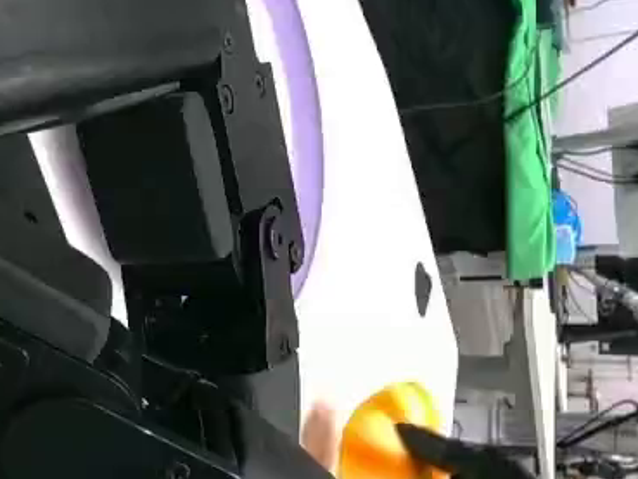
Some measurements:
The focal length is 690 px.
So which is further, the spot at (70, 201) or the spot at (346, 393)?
The spot at (346, 393) lies farther out.
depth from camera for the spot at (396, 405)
14.7 inches.
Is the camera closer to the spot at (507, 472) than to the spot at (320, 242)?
Yes
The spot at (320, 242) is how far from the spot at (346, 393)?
Best guess: 4.2 inches.
